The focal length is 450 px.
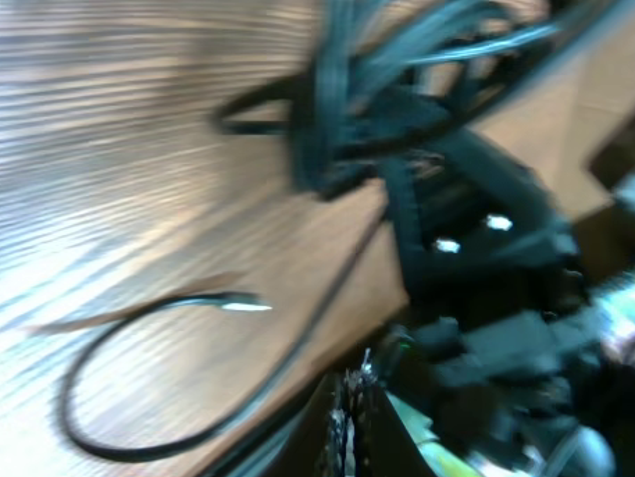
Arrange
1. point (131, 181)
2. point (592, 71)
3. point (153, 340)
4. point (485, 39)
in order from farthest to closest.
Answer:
point (592, 71) > point (153, 340) > point (131, 181) > point (485, 39)

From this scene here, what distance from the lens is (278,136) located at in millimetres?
279

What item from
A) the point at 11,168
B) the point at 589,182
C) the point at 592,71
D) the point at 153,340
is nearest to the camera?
the point at 11,168

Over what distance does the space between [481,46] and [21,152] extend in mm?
177

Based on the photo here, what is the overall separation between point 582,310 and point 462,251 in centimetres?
4.5

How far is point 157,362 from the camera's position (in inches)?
10.74

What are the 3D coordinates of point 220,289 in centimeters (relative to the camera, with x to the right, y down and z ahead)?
(-6.0, 3.2, 28.9)

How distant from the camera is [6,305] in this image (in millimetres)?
202

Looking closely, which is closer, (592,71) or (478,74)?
(478,74)

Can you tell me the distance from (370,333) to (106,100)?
0.339 meters

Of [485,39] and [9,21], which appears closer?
[485,39]

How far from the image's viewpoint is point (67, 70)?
187 millimetres

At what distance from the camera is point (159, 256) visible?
24.8 cm

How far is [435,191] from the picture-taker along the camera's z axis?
0.552ft

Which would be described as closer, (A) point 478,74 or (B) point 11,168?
(A) point 478,74

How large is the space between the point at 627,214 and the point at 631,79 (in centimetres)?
69.1

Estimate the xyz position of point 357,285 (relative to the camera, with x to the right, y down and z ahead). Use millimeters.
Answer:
(38, 43, 411)

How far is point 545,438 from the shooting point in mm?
199

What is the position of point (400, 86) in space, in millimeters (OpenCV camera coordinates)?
(30, -54, 160)

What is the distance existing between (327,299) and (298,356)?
2.09 inches

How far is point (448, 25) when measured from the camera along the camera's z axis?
0.141 m

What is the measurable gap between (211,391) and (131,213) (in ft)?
0.484

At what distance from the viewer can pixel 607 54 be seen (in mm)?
688
